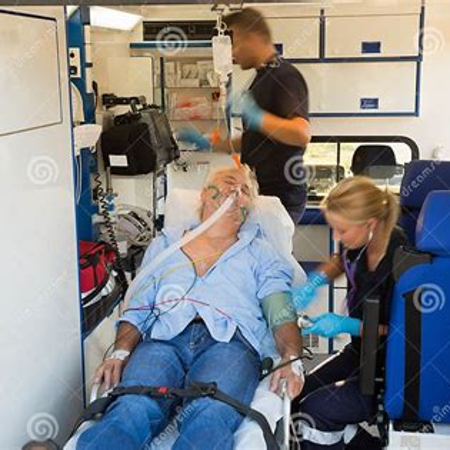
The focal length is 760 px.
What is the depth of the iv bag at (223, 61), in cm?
379.0
